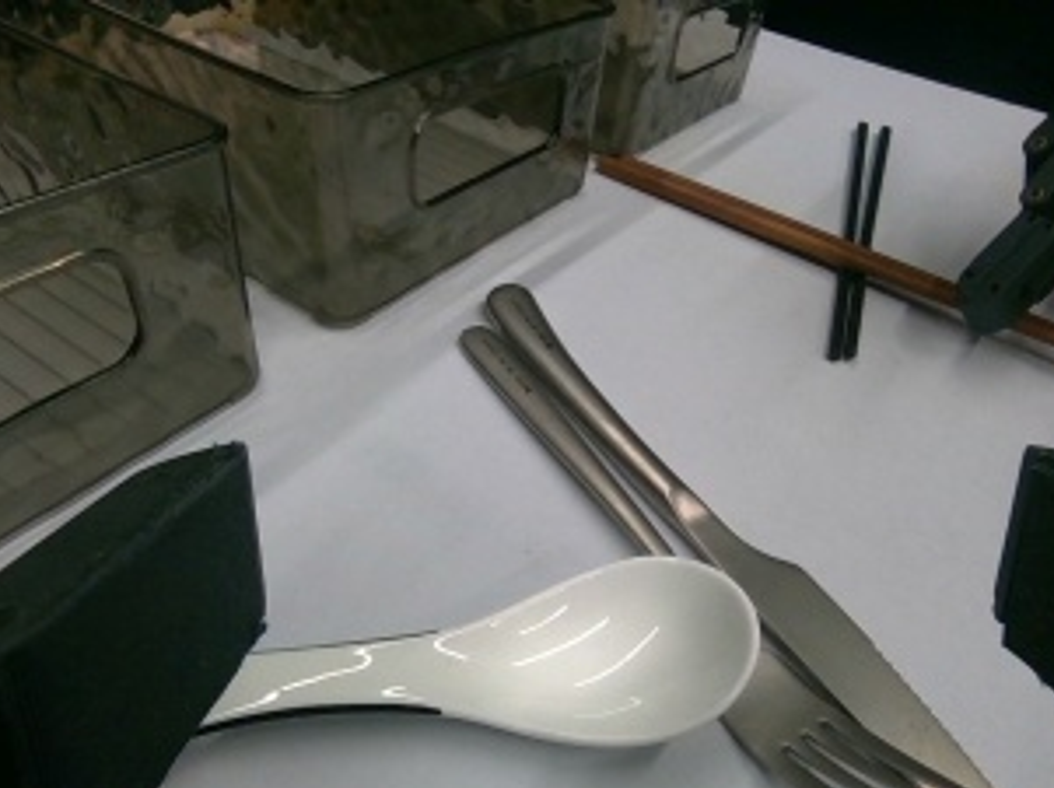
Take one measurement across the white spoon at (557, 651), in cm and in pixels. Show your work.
True size ≈ 10.2 cm
Endpoints: (267, 651), (758, 651)
Apparent size = 758 − 267 = 491 px
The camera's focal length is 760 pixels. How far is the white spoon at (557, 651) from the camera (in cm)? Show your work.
Distance from the camera = focal length × true size / apparent size = 760 × 10.2 / 491 = 15.8 cm
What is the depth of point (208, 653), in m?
0.076
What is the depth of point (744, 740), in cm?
16.5
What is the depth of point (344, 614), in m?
0.178
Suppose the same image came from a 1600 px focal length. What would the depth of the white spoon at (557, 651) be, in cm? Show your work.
Distance from the camera = focal length × true size / apparent size = 1600 × 10.2 / 491 = 33.2 cm
